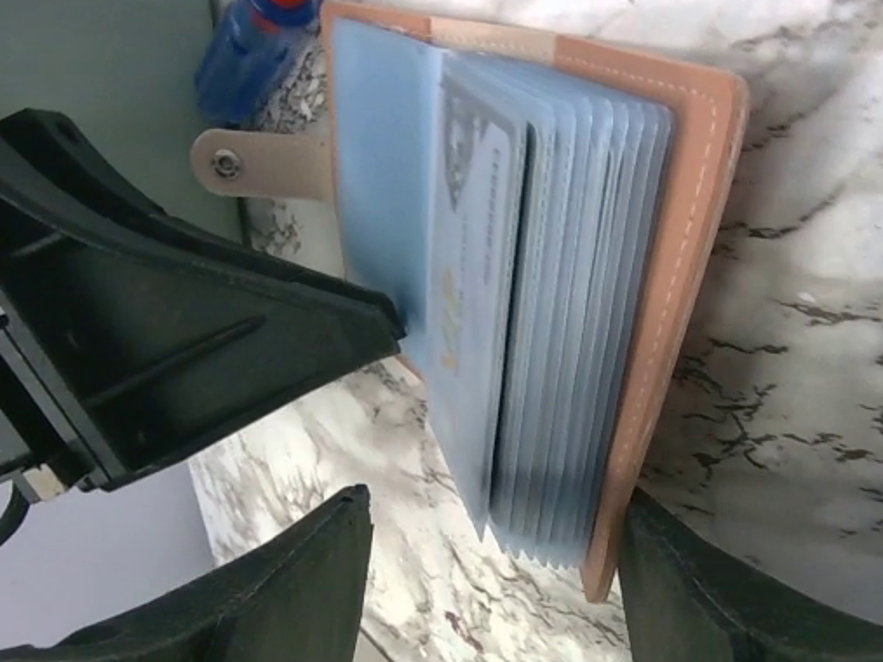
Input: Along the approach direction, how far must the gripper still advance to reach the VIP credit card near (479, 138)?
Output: 3.8 centimetres
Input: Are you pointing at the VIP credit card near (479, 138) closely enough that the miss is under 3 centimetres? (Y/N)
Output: N
